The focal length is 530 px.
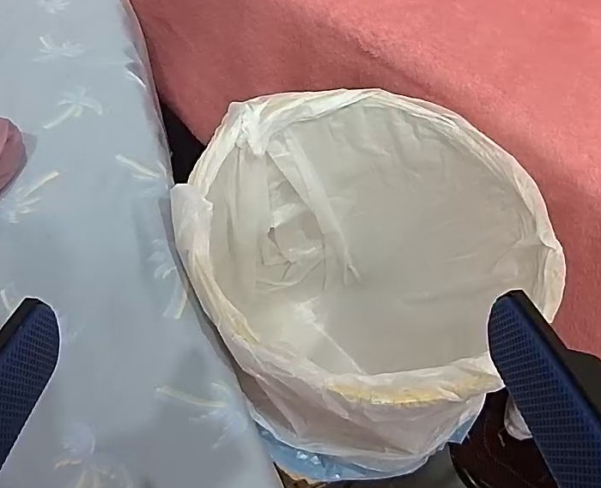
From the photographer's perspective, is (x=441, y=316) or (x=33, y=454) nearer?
(x=33, y=454)

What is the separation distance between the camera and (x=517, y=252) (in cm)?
36.0

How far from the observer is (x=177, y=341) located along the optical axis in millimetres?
265

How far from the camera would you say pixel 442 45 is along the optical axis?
1.386 feet

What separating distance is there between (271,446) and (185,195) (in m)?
0.150

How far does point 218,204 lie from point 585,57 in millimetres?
394

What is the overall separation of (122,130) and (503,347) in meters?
0.311

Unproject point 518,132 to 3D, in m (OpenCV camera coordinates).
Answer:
(0.170, -0.082, 0.383)

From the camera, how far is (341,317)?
0.487m

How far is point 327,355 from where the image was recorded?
46.5 centimetres

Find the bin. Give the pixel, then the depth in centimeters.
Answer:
[359, 216], 47.7 centimeters

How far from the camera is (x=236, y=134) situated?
1.122 ft

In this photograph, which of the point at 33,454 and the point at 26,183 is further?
the point at 26,183

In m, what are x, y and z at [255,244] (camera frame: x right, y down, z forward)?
(-0.038, 0.000, 0.448)

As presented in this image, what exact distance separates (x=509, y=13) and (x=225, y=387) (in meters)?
0.461

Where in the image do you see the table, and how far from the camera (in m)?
(100,311), 0.266 m

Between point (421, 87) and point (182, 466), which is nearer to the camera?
point (182, 466)

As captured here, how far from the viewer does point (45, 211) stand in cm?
29.6

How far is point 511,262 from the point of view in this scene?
0.367 meters
